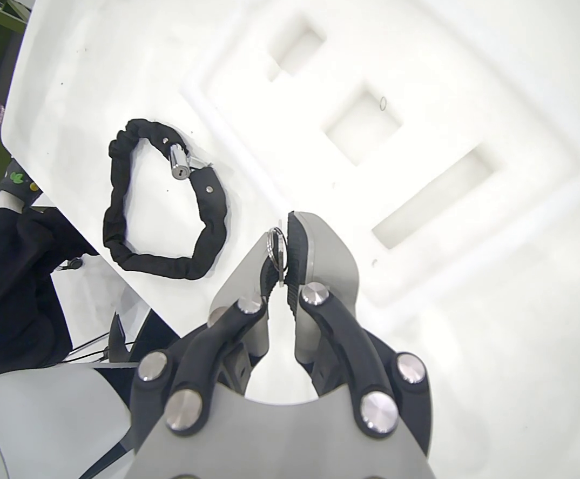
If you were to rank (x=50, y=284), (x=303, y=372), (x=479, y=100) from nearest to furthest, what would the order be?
(x=479, y=100), (x=303, y=372), (x=50, y=284)

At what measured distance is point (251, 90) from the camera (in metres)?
0.234

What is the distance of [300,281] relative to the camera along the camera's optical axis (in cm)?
9.8

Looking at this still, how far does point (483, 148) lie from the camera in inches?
6.99

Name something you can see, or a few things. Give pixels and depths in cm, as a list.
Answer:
- key [277,252]: 11.2 cm

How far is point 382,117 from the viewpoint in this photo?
20.2 cm

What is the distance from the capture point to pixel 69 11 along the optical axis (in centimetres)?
36.7

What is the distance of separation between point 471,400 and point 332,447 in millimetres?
256

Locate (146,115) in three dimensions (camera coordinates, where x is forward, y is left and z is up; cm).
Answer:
(32.9, 19.0, 16.3)

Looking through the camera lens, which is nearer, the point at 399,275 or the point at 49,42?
the point at 399,275

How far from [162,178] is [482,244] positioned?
0.353m

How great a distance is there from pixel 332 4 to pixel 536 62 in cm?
17.2

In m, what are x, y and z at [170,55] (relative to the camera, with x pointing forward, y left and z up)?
(0.304, 0.149, 0.228)

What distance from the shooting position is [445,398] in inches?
9.27

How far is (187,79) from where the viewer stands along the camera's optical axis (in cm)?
25.0

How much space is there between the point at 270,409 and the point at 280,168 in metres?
0.200

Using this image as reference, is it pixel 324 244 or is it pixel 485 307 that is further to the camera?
pixel 485 307

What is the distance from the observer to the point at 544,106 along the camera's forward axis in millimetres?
158
